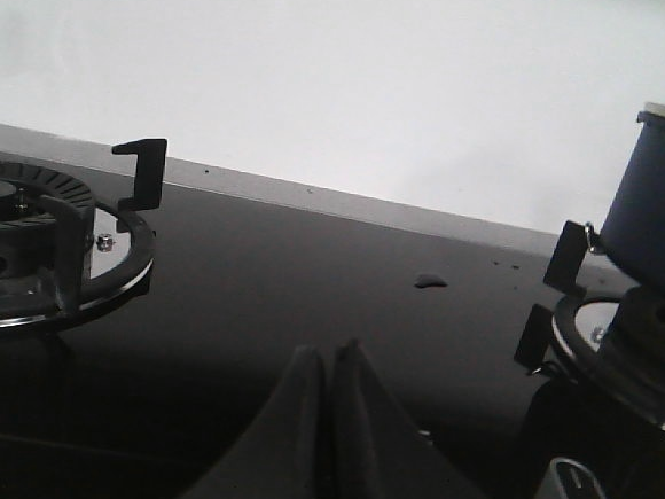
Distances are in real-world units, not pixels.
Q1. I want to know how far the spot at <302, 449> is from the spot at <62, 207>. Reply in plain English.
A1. I'd say 20.5 centimetres.

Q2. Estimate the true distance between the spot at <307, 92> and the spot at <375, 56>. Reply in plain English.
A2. Somewhere around 7.2 centimetres.

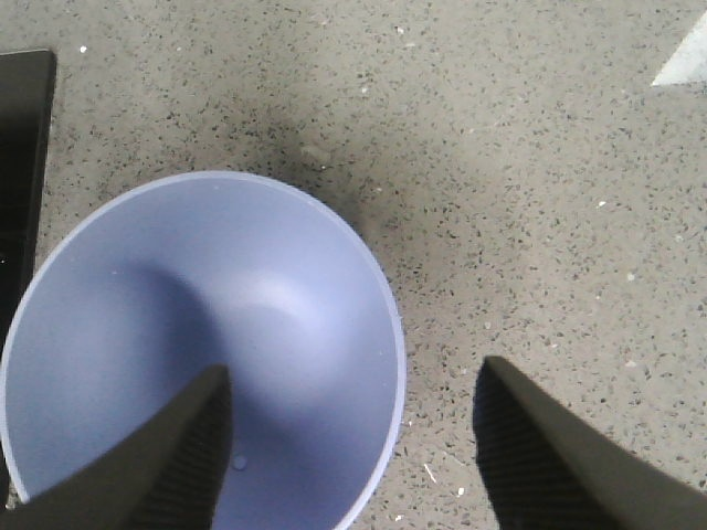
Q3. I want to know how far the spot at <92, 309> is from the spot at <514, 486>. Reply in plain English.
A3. I'd say 20.1 centimetres.

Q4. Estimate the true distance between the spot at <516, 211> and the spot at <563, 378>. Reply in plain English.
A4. Somewhere around 8.2 centimetres.

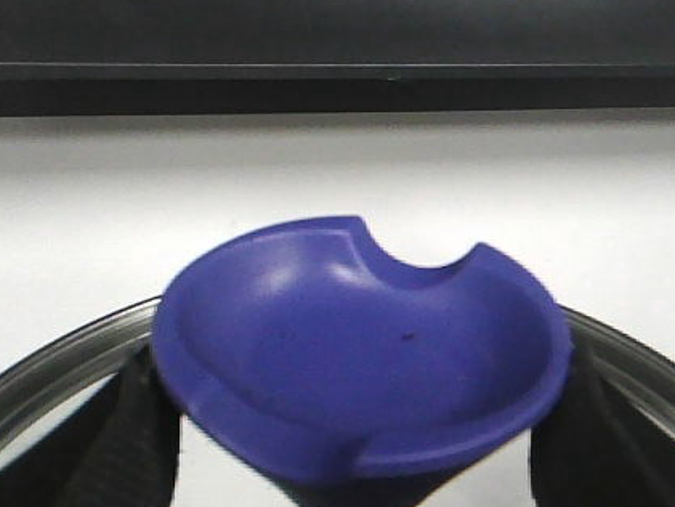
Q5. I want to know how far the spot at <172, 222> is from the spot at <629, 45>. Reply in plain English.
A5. I'd say 24.1 centimetres.

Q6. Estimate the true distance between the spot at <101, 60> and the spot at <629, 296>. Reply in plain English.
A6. Somewhere around 34.4 centimetres.

